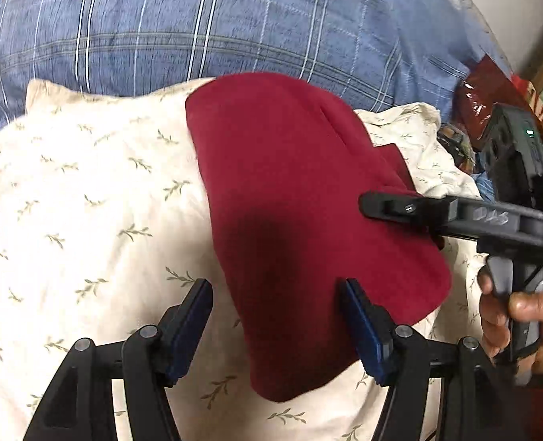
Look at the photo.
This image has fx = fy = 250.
Identify whichever of the dark red garment located at (296, 213) and the blue plaid quilt located at (224, 22) lies farther from the camera.
Answer:
the blue plaid quilt
Tell me how far into the scene the point at (234, 255) sits, measured from the camera.
Answer:
14 cm
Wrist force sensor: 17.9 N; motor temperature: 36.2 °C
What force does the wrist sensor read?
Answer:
17.9 N
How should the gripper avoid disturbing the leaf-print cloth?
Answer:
Lift clear of it without dragging
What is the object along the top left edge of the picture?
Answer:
It is a blue plaid fabric that looks like a quilt.
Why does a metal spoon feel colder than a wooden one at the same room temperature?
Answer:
Metal conducts heat away from your hand faster than wood does.
What's nearer the camera in this picture, the cream leaf-print cloth located at (81, 213) or the point at (89, 289)?
Answer:
the point at (89, 289)
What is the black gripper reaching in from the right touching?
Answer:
Dark red fabric
